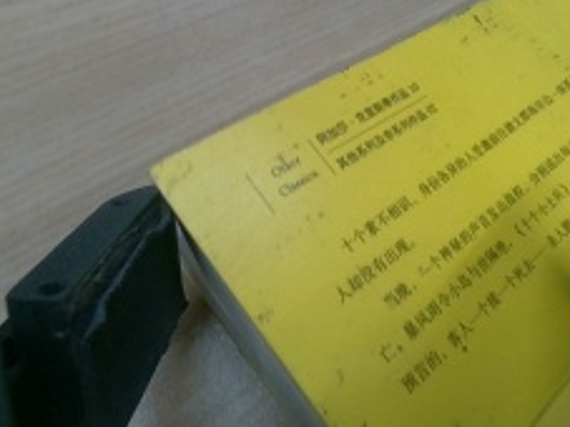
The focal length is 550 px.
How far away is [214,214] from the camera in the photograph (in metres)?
0.092

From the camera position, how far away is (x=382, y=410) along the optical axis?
0.090 m

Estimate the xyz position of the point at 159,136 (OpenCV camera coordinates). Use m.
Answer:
(-0.030, -0.019, 0.133)

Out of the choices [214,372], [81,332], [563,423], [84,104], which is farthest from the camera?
[84,104]

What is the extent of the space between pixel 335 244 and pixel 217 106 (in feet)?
0.181

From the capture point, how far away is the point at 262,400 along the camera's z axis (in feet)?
0.362

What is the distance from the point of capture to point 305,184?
10.5 cm

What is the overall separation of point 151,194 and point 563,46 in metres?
0.103

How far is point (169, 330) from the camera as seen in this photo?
9.0 cm

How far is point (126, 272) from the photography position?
0.246ft

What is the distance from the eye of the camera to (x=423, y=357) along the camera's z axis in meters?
0.094

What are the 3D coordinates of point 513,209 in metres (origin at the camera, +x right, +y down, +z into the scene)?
(0.046, -0.001, 0.106)

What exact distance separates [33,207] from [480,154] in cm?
9.8

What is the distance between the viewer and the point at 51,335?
64 mm

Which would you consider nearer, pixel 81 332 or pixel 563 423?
pixel 81 332

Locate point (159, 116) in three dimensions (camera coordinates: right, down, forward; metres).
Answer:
(-0.031, -0.024, 0.135)

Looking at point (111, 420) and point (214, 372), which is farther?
point (214, 372)

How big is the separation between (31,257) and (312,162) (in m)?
0.064

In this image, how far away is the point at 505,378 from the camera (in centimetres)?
9.3

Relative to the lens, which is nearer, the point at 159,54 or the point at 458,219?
the point at 458,219

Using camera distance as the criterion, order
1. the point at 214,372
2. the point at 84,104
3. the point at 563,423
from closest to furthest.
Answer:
1. the point at 563,423
2. the point at 214,372
3. the point at 84,104

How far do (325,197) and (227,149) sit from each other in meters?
0.021

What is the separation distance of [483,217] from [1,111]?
11.4 centimetres
